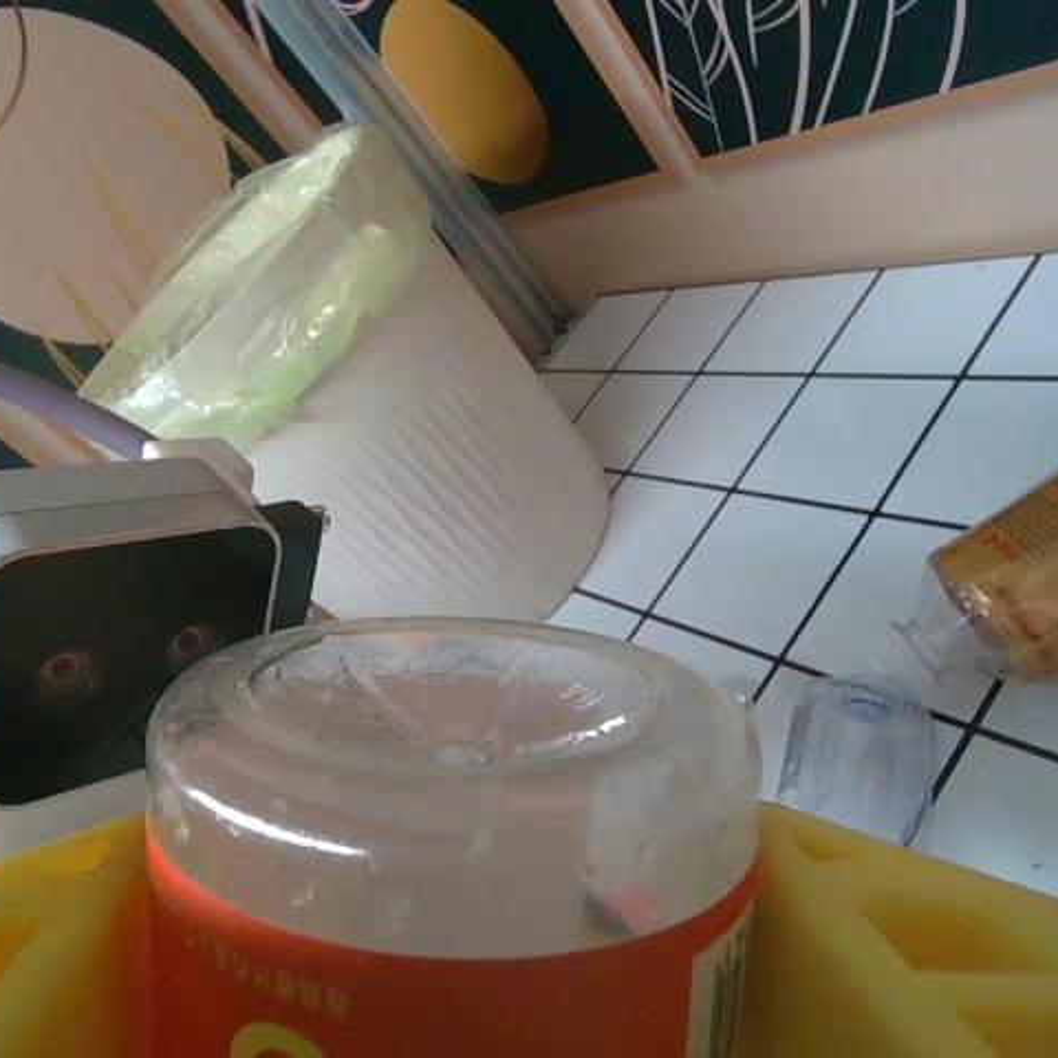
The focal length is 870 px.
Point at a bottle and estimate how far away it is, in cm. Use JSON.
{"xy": [450, 838], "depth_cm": 6.1}
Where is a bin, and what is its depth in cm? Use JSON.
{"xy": [384, 439], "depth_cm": 49.4}
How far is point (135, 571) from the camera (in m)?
0.117
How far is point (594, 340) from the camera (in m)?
0.802
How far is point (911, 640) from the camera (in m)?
0.363
